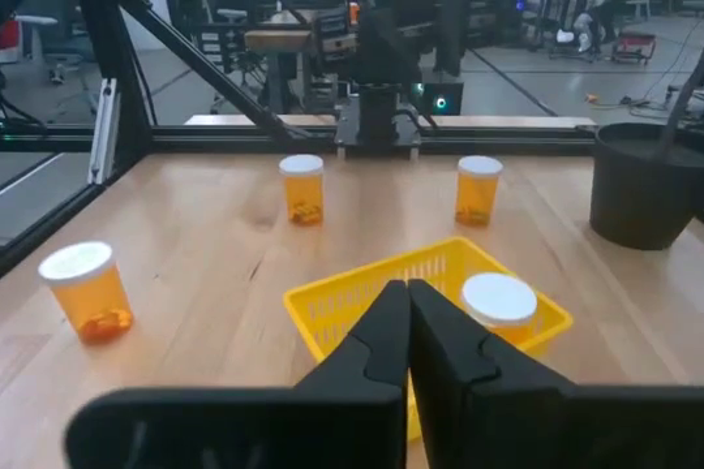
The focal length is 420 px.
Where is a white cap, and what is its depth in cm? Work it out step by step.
Pixel: (498, 298)
Opposite edges: (463, 299), (536, 299)
Apparent span = 536 - 463 = 73 px
Real span ≈ 4.5 cm
Distance = focal length * real span / apparent span = 420 * 4.5 / 73 = 25.9 cm
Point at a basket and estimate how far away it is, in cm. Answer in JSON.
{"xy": [327, 304], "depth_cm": 29.7}
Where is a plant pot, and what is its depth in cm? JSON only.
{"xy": [649, 196], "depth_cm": 38.9}
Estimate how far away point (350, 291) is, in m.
0.304
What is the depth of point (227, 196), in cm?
52.6
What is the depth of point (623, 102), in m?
3.490
